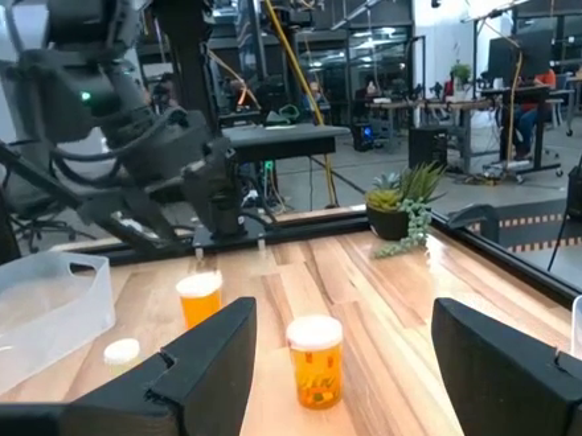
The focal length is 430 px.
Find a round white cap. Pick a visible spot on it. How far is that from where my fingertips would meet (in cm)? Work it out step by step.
Where the fingertips would meet: pixel (350, 312), depth: about 10.9 cm
Round white cap: pixel (122, 350), depth: about 46.0 cm
Ahead = object depth - fingertip depth = 46.0 - 10.9 = 35.1 cm
Right of the fingertips: about -21.2 cm
Down from the fingertips: about 10.2 cm
Straight-line distance = sqrt(ahead^2 + right^2 + down^2) = sqrt(35.1^2 + (-21.2)^2 + 10.2^2) = 42.3 cm
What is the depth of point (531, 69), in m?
3.873
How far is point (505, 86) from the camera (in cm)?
394.6
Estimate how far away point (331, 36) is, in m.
4.626
